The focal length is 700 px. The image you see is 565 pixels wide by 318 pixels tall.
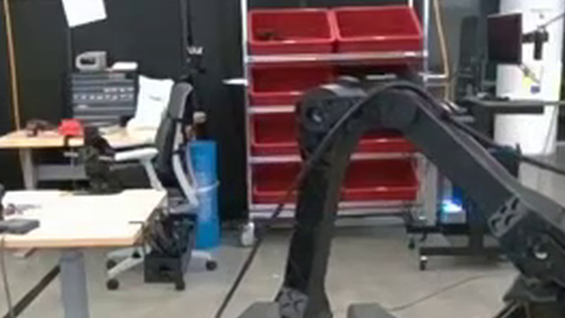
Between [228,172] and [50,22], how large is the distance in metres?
1.607

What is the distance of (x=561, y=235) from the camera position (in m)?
0.631

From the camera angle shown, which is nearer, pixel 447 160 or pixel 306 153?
pixel 447 160

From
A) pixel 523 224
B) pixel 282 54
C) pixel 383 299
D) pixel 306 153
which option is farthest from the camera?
pixel 282 54

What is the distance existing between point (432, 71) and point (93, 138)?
2821 mm

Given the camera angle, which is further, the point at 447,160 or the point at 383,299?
the point at 383,299

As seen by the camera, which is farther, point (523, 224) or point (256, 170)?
point (256, 170)

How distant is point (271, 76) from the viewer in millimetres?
4610

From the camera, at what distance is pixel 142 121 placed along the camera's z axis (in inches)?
171.73

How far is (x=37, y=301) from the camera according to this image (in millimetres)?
3453

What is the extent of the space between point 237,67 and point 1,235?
2851 millimetres

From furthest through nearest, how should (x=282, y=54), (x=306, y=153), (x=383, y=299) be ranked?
(x=282, y=54)
(x=383, y=299)
(x=306, y=153)

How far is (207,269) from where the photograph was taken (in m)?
4.198

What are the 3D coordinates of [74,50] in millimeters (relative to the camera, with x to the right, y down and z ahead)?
(-1447, -745, 4836)

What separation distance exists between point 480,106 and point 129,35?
8.047 feet

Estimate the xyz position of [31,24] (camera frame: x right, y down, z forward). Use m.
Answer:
(-1.734, -0.919, 4.802)

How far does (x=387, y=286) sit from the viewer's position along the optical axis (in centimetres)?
390.6

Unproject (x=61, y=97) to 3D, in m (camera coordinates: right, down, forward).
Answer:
(-1.546, -0.422, 4.837)

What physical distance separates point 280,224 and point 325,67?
113.8 centimetres

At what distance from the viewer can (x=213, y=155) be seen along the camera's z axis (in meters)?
4.603

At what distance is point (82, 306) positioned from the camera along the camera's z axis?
2.526 m

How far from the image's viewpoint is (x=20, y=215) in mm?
2270

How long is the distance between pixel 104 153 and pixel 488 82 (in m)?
2.286
